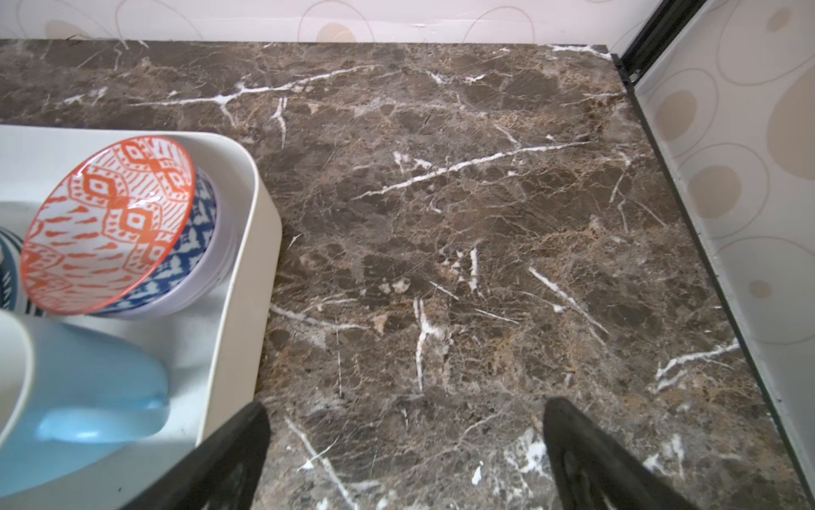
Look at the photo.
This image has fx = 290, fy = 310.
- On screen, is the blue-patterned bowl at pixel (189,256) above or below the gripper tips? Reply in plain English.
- In the photo, the blue-patterned bowl at pixel (189,256) is above the gripper tips.
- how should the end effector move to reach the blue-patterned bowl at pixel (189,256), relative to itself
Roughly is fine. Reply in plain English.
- 14 cm to the left, 0 cm up and 10 cm forward in the hand's frame.
